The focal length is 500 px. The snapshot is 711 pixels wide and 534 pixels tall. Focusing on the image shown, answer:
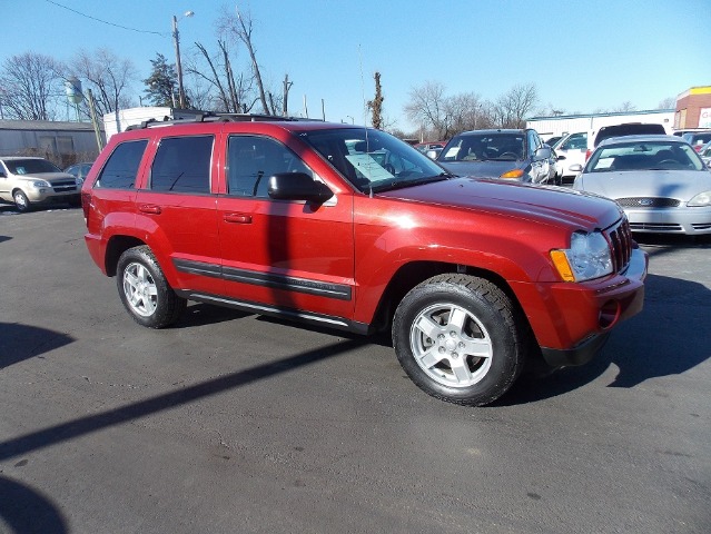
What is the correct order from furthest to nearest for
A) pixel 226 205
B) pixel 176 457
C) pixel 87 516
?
pixel 226 205, pixel 176 457, pixel 87 516

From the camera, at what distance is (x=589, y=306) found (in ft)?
9.14

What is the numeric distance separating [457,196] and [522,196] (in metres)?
0.46

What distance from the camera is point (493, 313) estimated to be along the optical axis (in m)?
2.95

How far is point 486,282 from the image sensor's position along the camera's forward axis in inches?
120

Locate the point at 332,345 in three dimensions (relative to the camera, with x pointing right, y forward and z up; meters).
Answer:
(-0.20, 4.25, -0.66)

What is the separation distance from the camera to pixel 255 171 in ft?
12.9

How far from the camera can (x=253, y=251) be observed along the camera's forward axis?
12.8 feet

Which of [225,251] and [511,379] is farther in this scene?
[225,251]

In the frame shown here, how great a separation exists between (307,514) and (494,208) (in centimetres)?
199

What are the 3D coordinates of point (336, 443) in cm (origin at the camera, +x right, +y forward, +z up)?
(-11, 289, -101)

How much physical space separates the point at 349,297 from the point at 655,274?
4.10 meters

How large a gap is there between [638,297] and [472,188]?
131 cm

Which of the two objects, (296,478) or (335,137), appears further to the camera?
(335,137)

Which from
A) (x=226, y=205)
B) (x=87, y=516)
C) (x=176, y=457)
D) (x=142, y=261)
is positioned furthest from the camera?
(x=142, y=261)

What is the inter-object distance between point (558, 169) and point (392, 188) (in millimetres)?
12380

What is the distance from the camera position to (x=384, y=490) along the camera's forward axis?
2480 millimetres

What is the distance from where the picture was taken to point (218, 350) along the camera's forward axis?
13.9 ft

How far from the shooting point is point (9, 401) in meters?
3.56

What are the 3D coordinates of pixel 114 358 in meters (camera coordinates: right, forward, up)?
(-2.02, 4.22, -0.77)

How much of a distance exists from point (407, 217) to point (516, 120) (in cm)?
6187

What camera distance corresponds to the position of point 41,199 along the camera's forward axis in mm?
16234
